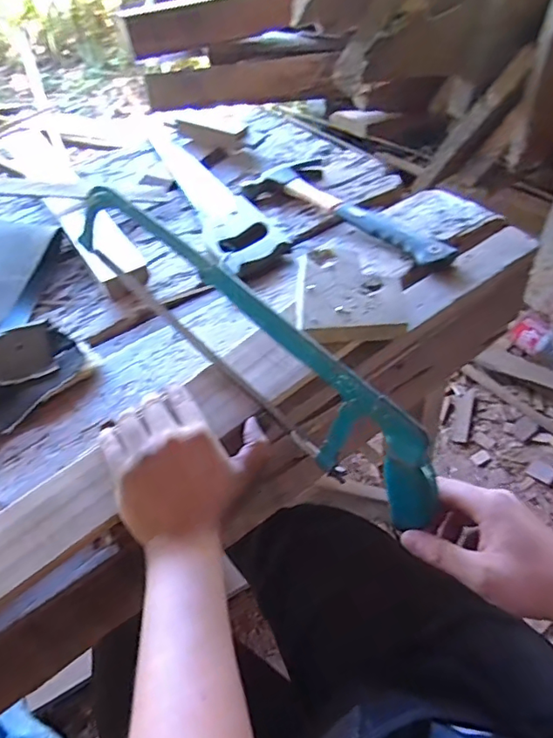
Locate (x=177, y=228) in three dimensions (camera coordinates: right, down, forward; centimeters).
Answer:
(-14.2, -20.2, 73.5)

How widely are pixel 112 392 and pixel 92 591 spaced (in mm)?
188

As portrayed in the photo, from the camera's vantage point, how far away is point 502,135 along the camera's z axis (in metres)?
1.25

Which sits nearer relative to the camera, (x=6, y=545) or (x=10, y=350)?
(x=6, y=545)

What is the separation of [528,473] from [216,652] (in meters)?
1.10

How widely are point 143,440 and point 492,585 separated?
0.923 feet

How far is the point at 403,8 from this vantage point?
1235 millimetres

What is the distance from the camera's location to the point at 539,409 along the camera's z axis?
131.8cm

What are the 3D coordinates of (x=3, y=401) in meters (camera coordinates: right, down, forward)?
(-0.270, 0.032, 0.508)

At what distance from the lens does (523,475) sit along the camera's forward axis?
1.22 m

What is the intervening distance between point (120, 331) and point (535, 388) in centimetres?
114.0

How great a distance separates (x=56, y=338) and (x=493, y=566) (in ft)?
1.53

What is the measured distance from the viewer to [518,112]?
1.16m

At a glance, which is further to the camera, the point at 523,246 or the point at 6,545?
the point at 523,246

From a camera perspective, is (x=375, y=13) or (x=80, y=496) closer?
(x=80, y=496)

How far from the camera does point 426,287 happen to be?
23.22 inches

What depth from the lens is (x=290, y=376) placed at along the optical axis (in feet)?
1.64

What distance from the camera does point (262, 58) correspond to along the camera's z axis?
69.40 inches

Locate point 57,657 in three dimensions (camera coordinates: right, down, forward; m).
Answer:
(-0.200, 0.263, 0.467)

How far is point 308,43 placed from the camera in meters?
1.70

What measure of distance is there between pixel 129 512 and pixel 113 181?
2.059 ft

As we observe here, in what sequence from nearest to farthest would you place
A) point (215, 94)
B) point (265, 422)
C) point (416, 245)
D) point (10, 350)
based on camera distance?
point (265, 422), point (10, 350), point (416, 245), point (215, 94)

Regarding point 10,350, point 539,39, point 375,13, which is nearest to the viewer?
point 10,350
